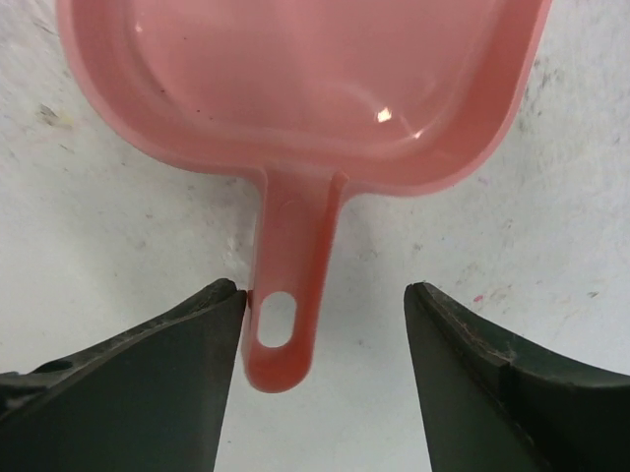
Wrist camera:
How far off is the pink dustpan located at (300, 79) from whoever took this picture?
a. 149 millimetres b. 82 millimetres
a
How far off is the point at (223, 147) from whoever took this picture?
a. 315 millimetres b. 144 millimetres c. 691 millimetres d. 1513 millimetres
b
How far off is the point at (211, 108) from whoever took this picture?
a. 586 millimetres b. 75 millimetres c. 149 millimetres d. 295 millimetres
c
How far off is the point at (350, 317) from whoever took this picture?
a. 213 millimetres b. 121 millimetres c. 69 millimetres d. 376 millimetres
a
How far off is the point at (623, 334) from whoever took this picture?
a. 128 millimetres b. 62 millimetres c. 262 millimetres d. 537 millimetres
c
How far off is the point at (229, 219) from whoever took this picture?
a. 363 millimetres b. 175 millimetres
b
